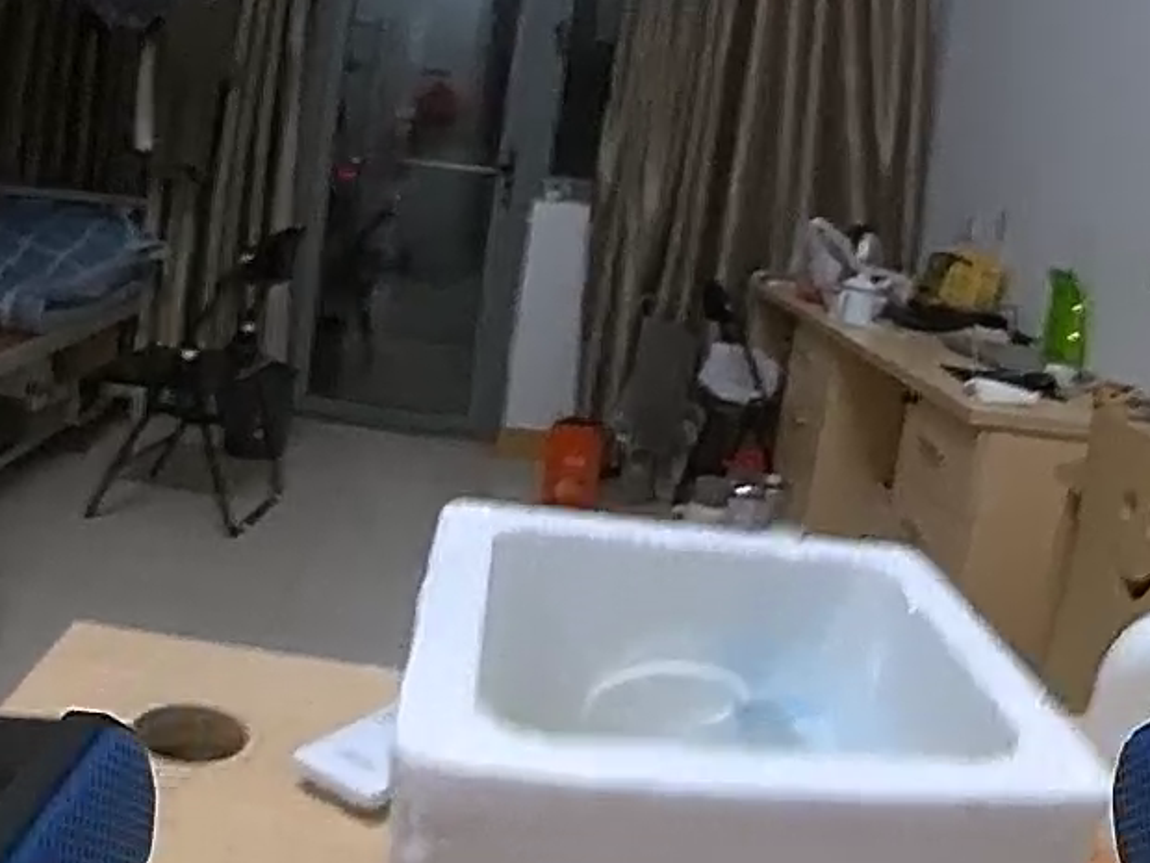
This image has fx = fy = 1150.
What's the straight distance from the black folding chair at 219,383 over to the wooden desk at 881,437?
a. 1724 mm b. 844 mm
a
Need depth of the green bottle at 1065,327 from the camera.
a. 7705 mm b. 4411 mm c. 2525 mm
c
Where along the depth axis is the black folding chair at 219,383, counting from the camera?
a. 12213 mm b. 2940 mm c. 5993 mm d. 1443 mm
b
